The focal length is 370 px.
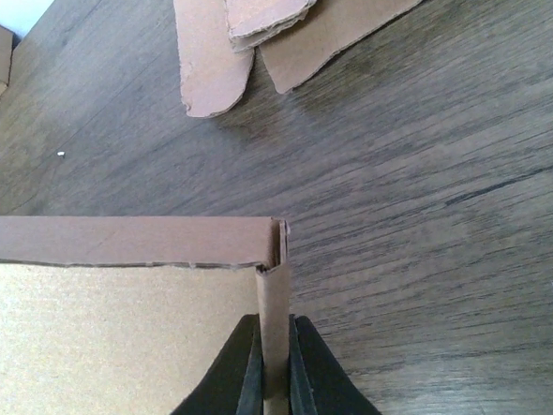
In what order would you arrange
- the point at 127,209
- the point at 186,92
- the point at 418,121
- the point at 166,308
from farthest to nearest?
the point at 127,209 → the point at 186,92 → the point at 418,121 → the point at 166,308

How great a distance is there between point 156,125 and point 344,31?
15.3 centimetres

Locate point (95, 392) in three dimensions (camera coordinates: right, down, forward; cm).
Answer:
(-5.8, 5.9, 11.4)

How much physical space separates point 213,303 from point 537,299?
103 millimetres

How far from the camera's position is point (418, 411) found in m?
0.131

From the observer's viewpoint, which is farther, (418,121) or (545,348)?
(418,121)

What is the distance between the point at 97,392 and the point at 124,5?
338 mm

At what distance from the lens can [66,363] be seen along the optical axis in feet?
0.372

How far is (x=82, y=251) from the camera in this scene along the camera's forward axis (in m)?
0.096

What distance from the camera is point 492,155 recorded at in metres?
0.134

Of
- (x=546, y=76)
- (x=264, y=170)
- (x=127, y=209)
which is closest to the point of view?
(x=546, y=76)

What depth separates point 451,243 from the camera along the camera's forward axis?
0.136 metres

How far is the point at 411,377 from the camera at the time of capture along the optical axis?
135 mm

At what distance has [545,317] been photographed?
116mm

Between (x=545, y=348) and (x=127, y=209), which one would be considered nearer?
(x=545, y=348)

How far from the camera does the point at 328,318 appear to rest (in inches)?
6.21

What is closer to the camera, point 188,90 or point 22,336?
point 22,336

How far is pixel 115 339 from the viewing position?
4.34 inches

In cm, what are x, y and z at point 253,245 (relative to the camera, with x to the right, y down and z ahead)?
(-0.5, 0.9, 8.6)

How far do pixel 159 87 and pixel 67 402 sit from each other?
216 mm

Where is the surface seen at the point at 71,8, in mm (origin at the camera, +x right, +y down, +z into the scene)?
(-233, -226, 406)

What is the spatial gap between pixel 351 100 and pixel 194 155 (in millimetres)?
106
